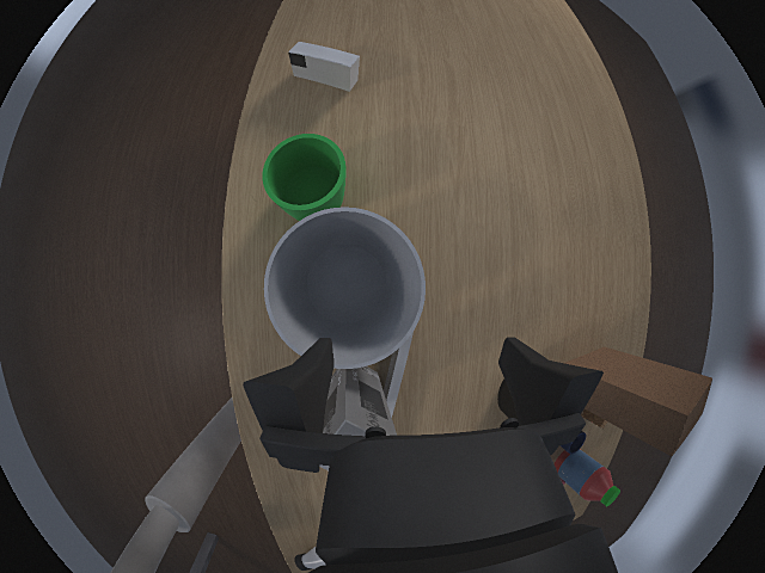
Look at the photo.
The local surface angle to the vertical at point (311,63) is 1 degree.
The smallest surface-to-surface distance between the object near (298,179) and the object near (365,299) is 0.5 inches.
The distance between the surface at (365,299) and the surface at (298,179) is 5.0 inches.
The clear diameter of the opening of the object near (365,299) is 3.6 inches.
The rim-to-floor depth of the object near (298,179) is 2.1 inches.
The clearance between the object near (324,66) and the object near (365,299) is 6.4 inches.
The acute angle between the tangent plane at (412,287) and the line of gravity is 3 degrees.
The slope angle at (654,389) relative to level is 90 degrees.
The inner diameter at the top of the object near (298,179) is 2.1 inches.
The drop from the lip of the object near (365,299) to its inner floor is 3.3 inches.
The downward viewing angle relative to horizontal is 82 degrees.
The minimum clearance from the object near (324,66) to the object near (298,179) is 3.8 inches.
